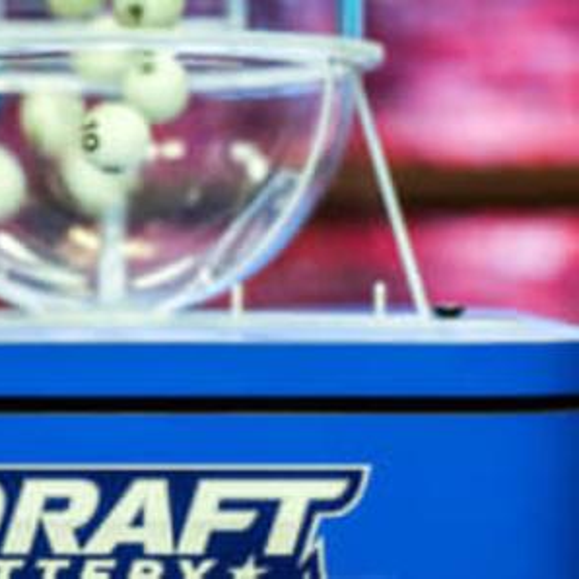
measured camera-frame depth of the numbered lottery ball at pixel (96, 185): 5.6 ft.
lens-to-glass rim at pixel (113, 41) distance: 5.4 ft.
